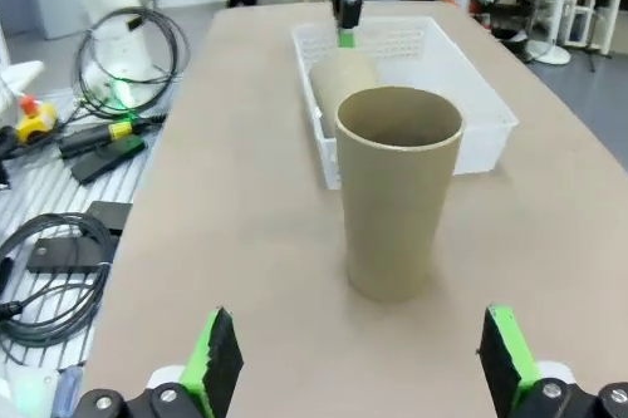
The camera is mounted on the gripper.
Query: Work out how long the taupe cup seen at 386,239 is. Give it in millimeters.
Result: 166 millimeters
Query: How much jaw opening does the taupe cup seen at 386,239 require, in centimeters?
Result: 6.9 centimeters
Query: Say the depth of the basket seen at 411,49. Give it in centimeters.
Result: 67.0 centimeters
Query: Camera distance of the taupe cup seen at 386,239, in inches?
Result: 12.3 inches
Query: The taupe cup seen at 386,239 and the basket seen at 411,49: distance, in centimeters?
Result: 43.8 centimeters
